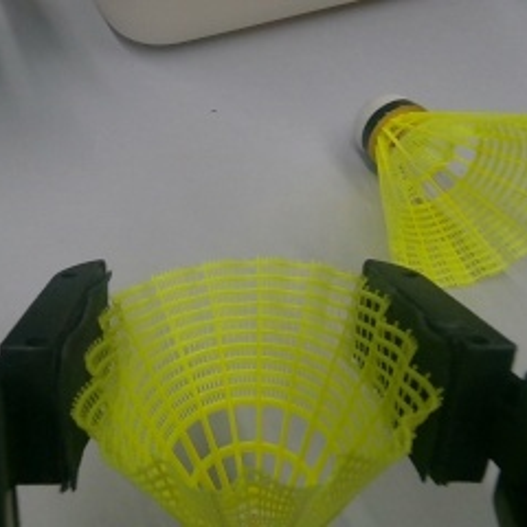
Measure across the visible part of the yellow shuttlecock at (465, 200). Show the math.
Real span: about 6.0 cm
Opposite edges: (456, 284), (476, 112)
Span in pixels = sqrt((476 - 456)^2 + (284 - 112)^2) = 173 px
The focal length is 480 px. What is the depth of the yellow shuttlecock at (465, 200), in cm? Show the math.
Depth = focal length * real span / span in pixels = 480 * 6.0 / 173 = 16.6 cm
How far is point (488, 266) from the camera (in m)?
0.174
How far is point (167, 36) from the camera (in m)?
0.241
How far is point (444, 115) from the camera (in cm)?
16.2
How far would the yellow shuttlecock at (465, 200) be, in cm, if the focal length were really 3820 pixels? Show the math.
Depth = focal length * real span / span in pixels = 3820 * 6.0 / 173 = 132.5 cm
